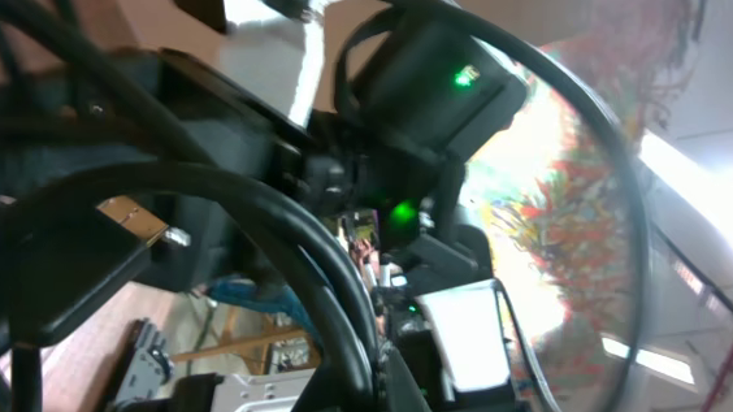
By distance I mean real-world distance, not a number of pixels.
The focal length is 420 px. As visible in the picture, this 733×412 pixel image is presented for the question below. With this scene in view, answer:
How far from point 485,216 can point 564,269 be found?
797 millimetres

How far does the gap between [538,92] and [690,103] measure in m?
0.851

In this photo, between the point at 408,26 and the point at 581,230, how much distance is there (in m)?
3.056

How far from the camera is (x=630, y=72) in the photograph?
2273mm

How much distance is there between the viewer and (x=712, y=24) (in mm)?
2114

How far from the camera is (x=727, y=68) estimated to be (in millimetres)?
2220

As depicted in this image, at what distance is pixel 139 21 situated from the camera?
73.7 cm

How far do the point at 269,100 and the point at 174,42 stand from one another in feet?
2.324

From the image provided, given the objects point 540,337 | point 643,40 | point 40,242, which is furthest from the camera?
point 540,337

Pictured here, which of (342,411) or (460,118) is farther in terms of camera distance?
(460,118)

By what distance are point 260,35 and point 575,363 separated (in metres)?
3.984

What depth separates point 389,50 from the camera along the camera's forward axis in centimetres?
19.5

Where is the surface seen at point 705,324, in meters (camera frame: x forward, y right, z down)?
(2.729, 2.227, 0.778)

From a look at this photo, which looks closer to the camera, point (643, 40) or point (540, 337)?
point (643, 40)

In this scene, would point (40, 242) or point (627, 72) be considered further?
point (627, 72)

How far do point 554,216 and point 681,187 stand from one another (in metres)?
0.804

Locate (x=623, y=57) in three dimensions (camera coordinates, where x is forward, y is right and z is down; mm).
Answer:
(2232, 1361, -786)

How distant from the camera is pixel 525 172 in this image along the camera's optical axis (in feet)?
8.596

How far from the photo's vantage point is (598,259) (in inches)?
117.71

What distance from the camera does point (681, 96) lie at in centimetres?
233.1

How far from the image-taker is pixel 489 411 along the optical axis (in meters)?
0.386

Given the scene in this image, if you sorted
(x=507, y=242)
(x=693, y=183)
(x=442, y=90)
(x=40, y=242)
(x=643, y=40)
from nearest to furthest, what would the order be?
(x=40, y=242), (x=442, y=90), (x=693, y=183), (x=643, y=40), (x=507, y=242)

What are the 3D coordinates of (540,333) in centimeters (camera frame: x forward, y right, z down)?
(332.8, 138.2, 101.6)
